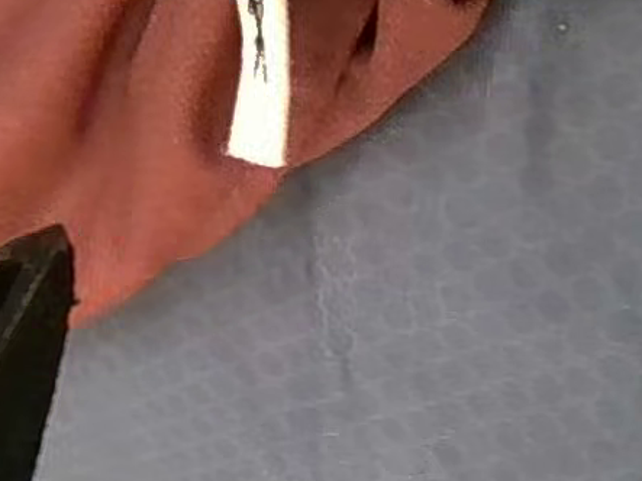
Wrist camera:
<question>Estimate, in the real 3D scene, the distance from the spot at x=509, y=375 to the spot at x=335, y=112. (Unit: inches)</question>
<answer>2.4 inches</answer>
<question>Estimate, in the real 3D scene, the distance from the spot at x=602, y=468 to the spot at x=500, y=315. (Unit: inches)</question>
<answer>1.4 inches</answer>
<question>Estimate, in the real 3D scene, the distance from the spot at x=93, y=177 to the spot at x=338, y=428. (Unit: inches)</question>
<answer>2.9 inches</answer>
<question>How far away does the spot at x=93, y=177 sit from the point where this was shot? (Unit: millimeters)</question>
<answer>190 millimeters</answer>
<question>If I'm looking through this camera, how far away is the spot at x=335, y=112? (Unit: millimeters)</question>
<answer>164 millimeters</answer>
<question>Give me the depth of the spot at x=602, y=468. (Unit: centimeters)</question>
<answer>17.6 centimeters</answer>
